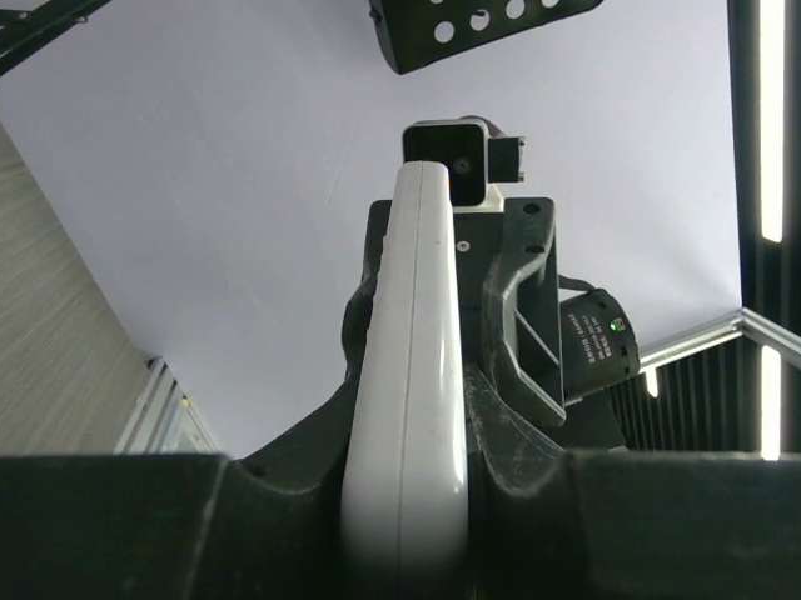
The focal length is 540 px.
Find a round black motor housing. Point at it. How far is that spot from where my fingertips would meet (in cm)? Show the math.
Where the fingertips would meet: pixel (411, 368), depth ≈ 14.9 cm
Round black motor housing: pixel (601, 356), depth ≈ 30.2 cm
Ahead = object depth - fingertip depth = 30.2 - 14.9 = 15.3 cm
Right of the fingertips ≈ 10.3 cm
Down from the fingertips ≈ 1.3 cm
Distance = sqrt(ahead^2 + right^2 + down^2) = sqrt(15.3^2 + 10.3^2 + 1.3^2) = 18.5 cm
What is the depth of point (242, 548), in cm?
3.8
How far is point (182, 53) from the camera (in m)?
0.632
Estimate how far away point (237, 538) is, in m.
0.037
